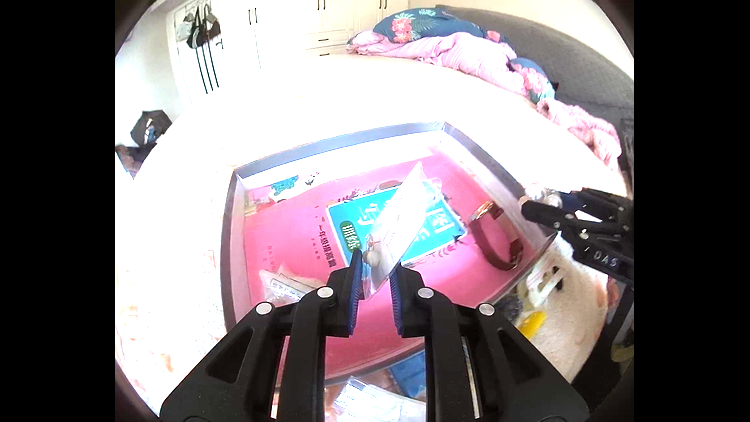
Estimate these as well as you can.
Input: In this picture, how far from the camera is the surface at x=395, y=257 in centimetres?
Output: About 9.3 cm.
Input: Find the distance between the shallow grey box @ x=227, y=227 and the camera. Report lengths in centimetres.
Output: About 14.9 cm.
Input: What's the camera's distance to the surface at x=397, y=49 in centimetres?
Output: About 101.4 cm.
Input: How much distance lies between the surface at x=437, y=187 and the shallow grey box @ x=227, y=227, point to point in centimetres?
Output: About 22.9 cm.
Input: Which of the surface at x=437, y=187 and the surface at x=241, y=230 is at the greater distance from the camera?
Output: The surface at x=437, y=187.
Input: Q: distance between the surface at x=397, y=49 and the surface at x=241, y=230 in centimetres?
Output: About 138.6 cm.
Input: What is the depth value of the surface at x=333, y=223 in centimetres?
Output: About 18.8 cm.
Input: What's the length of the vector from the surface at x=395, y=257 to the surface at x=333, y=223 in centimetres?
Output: About 10.8 cm.
